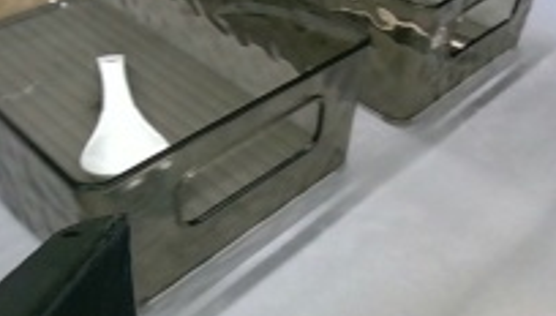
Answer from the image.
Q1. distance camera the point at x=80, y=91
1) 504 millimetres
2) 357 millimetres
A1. 2)

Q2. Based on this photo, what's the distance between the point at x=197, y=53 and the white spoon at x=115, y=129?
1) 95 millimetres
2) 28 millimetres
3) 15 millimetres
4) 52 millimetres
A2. 1)

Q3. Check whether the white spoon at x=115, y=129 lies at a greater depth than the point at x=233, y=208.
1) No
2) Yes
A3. 2)

